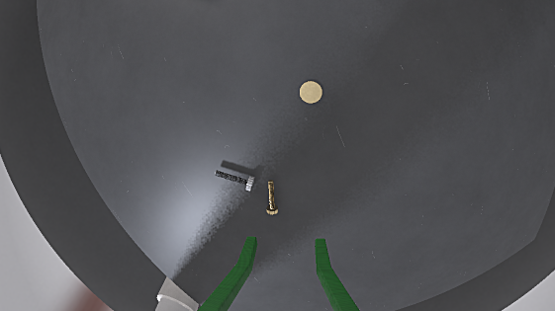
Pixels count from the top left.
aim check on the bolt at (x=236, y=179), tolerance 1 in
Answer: Nope
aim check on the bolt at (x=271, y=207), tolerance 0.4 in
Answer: Nope
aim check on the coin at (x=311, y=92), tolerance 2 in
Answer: Nope
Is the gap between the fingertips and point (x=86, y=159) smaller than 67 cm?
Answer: Yep
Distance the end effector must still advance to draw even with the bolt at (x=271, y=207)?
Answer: 6.2 cm
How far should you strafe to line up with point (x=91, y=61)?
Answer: Left 23.2 cm
